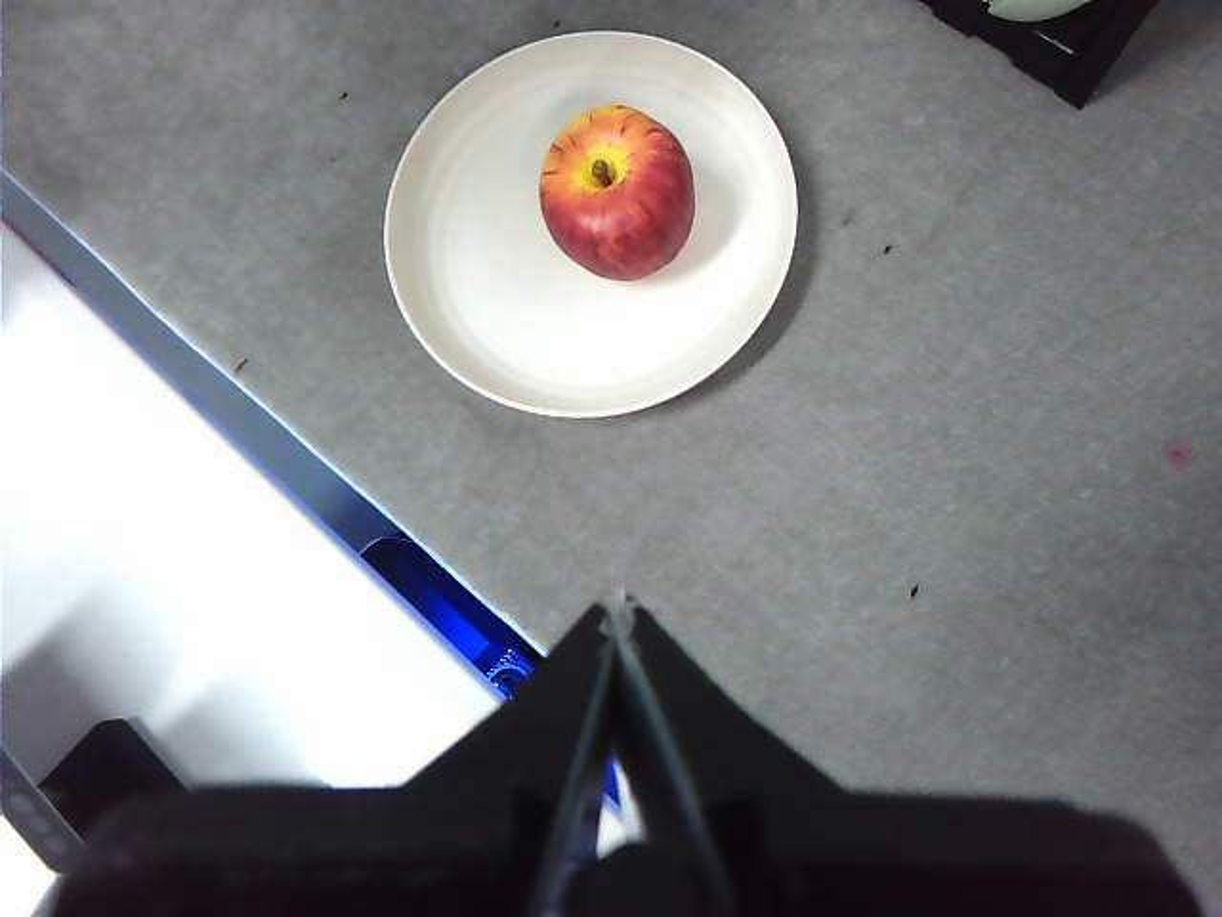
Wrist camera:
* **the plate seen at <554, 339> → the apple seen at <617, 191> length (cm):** 8.2
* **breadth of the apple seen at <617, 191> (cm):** 7.2
